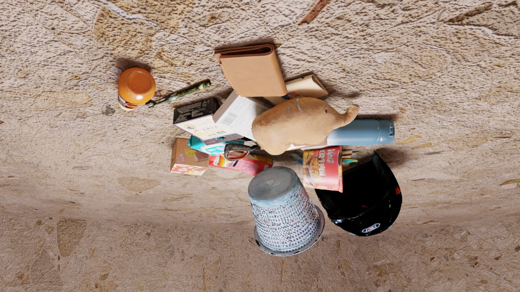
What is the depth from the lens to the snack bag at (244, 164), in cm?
115.1
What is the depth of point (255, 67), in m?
0.655
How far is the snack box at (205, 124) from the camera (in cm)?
86.1
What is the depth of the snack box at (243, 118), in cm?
81.4
